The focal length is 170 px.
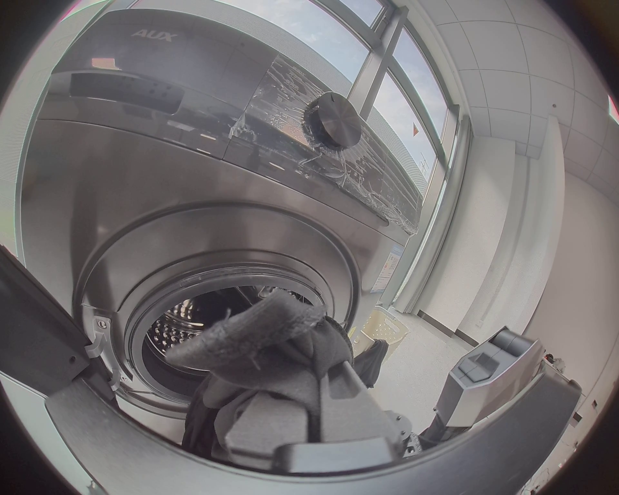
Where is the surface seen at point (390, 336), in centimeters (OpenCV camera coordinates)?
(41.5, 45.8, 73.9)

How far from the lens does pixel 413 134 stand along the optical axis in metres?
1.218

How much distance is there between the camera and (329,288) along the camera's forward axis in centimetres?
25.9

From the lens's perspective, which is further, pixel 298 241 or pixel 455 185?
pixel 455 185

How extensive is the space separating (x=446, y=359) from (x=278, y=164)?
6.561 ft

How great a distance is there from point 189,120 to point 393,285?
2.175 metres

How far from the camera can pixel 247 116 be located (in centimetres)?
10.1

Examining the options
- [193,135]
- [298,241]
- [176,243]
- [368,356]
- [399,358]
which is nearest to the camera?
[193,135]

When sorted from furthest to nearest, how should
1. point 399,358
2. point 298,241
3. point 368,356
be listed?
point 399,358 > point 368,356 > point 298,241

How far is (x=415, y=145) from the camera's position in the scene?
4.263 feet

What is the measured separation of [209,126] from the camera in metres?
0.094

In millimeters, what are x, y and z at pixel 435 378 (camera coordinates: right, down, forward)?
(933, 975, 850)

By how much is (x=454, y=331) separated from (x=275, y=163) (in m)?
2.622

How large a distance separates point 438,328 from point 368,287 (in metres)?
2.345

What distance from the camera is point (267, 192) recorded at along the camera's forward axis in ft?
0.468

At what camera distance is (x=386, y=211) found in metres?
0.237

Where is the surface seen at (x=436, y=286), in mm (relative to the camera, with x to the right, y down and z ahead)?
(1638, 516, 1817)

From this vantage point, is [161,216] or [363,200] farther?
[363,200]

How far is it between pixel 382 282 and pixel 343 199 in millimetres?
227

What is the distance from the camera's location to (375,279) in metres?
0.311

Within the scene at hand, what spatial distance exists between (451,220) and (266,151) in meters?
2.468

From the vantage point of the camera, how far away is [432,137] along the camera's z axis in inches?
52.59

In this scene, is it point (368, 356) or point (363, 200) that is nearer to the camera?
point (363, 200)
